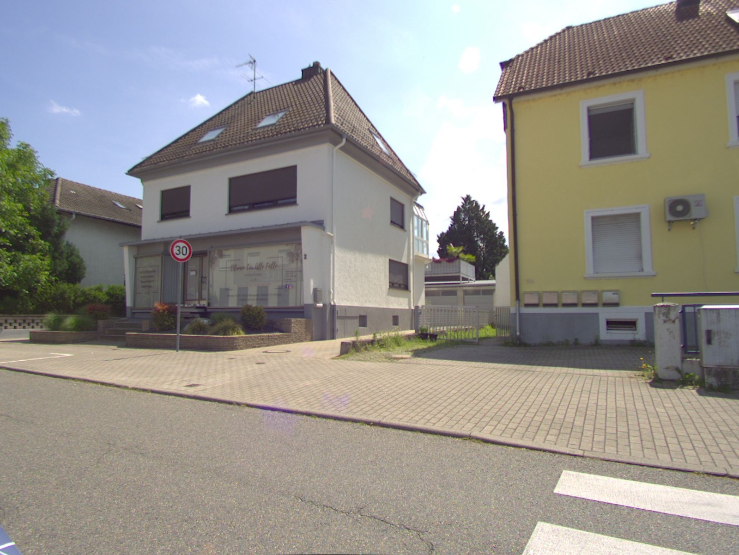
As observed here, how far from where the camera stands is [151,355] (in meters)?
11.2

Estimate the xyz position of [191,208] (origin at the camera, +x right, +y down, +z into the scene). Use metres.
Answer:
(-7.74, -2.90, 19.45)

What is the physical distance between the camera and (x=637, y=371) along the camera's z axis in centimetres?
827

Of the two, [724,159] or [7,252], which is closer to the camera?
[724,159]

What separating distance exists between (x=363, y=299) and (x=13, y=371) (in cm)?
1225

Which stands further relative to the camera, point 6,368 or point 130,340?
point 130,340

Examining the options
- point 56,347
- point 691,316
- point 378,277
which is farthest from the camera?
point 378,277

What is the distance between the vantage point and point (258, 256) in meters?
16.9

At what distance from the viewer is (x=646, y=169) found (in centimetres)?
1268

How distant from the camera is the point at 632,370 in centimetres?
825

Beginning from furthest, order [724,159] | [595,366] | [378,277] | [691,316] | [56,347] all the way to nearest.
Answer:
[378,277]
[56,347]
[724,159]
[595,366]
[691,316]

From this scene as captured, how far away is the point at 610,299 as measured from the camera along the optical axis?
41.5 ft

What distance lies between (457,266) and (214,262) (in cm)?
2400

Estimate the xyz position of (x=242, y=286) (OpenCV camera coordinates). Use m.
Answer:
(-4.83, 0.33, 17.13)

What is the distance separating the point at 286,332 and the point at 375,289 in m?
6.36

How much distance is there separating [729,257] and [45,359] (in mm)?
16735

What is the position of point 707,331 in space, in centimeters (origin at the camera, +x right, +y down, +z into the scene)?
(488, 77, 711)

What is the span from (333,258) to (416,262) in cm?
964

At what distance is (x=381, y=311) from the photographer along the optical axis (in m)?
20.3

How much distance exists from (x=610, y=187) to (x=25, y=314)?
904 inches

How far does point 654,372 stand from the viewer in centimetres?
766

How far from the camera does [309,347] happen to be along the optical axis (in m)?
13.5
